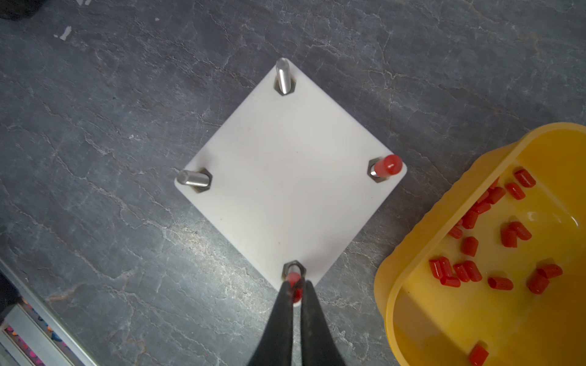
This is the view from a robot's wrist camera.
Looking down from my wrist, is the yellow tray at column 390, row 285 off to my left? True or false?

False.

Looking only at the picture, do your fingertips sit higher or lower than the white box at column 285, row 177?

In the picture, the fingertips appear lower than the white box at column 285, row 177.

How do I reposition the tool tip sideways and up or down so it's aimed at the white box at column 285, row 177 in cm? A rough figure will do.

Left: 1 centimeter, up: 3 centimeters.

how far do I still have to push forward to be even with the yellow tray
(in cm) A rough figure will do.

Approximately 5 centimeters.

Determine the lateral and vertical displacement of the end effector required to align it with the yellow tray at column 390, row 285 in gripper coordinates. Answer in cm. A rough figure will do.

You'd move 8 centimeters right and 6 centimeters down.

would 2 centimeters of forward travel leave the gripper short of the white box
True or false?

True.

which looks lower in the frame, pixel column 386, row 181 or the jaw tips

The jaw tips are lower in the frame.

